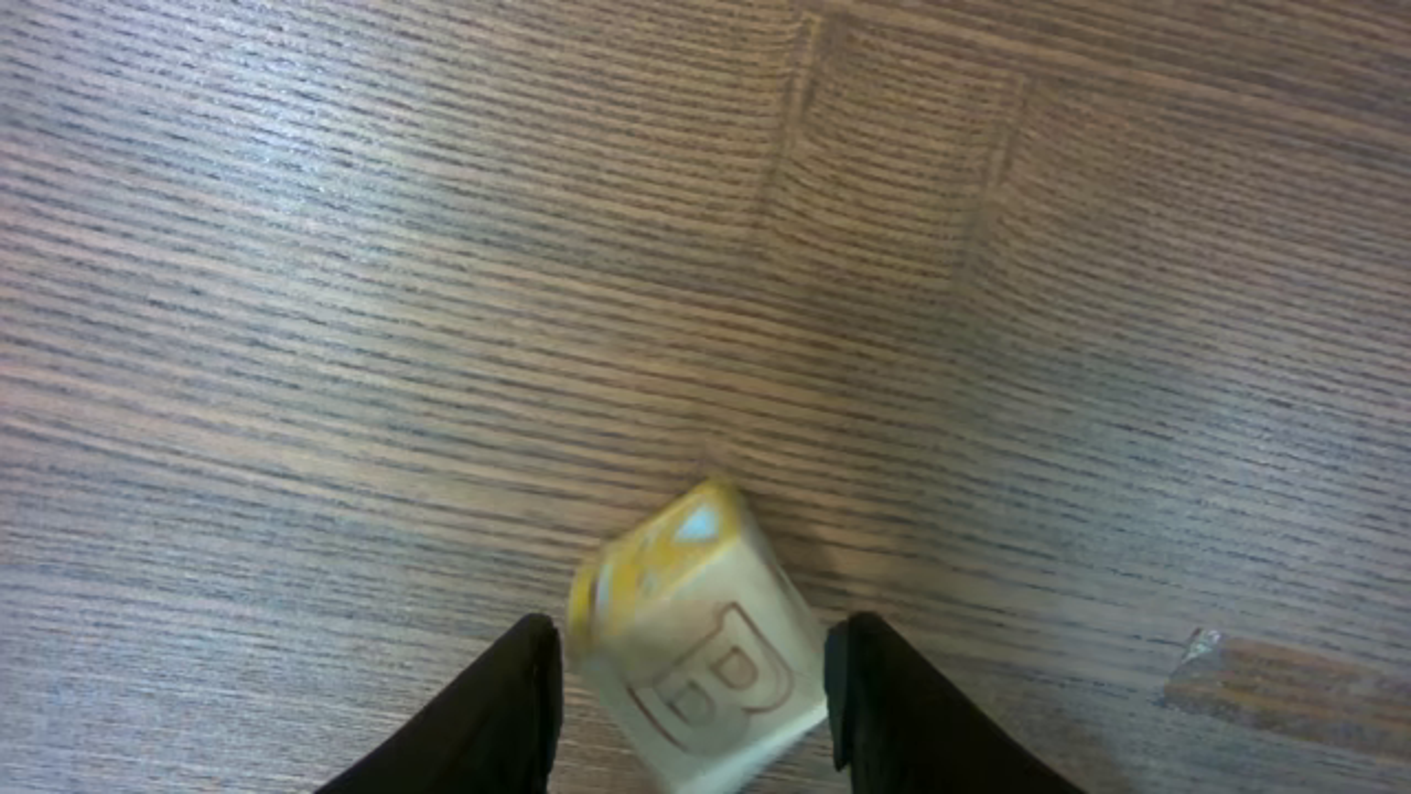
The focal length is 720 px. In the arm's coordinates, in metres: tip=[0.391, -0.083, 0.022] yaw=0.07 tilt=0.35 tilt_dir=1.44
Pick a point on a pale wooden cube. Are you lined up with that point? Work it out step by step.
Pale wooden cube: pixel (693, 625)
Where the gripper would land: (695, 620)
Gap right in the image ≈ 0.000 m
Gap up in the image ≈ -0.001 m
Image right, in the arm's axes = (cos(yaw), sin(yaw)) = (cos(0.07), sin(0.07)) = (0.998, 0.070)
Image up, in the arm's axes = (-sin(yaw), cos(yaw)) = (-0.070, 0.998)
Move = gap right × image right + gap up × image up = 0.000 × (0.998, 0.070) + (-0.001) × (-0.070, 0.998) = (0.000, -0.001) m
Target = tip + move = (0.391, -0.083) + (0.000, -0.001) = (0.391, -0.084) m
Length of the move = √(0.000² + (-0.001)²) = 0.001 m
Lined up (within 0.02 m)? 0.001 < 0.02, so yes
